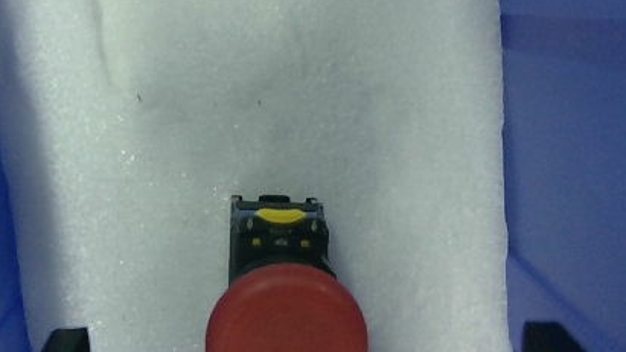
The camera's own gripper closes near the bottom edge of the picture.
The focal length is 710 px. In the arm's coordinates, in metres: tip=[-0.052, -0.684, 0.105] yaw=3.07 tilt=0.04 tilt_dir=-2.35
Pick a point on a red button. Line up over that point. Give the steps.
Red button: pixel (287, 334)
Spot straight below the gripper: (298, 333)
Error right in the image: about -0.003 m
Error up in the image: about 0.000 m
Image right, in the arm's axes = (cos(yaw), sin(yaw)) = (cos(3.07), sin(3.07)) = (-0.997, 0.072)
Image up, in the arm's axes = (-sin(yaw), cos(yaw)) = (-0.072, -0.997)
Move = error right * image right + error up * image up = -0.003 * (-0.997, 0.072) + 0.000 * (-0.072, -0.997) = (0.003, 0.000) m
New position = tip + move = (-0.052, -0.684) + (0.003, 0.000) = (-0.049, -0.684) m
Length of the move = sqrt(0.003^2 + 0.000^2) = 0.003 m
Lined up before moving (within 0.02 m)? 0.003 < 0.02, so yes
